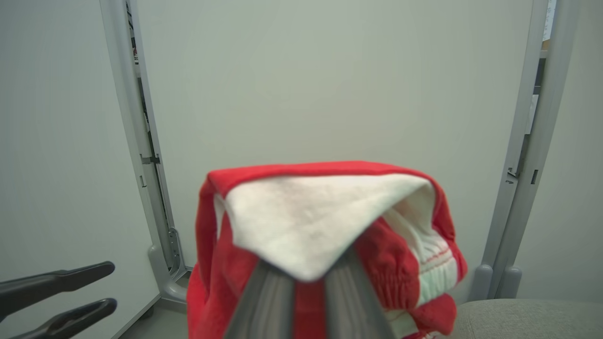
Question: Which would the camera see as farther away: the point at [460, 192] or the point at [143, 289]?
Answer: The farther one is the point at [143, 289].

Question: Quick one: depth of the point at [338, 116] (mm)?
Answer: 575 millimeters or so.

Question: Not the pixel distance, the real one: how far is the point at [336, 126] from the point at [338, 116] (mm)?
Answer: Looks like 28 millimeters.

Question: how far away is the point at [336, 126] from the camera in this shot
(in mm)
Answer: Around 584 millimeters.

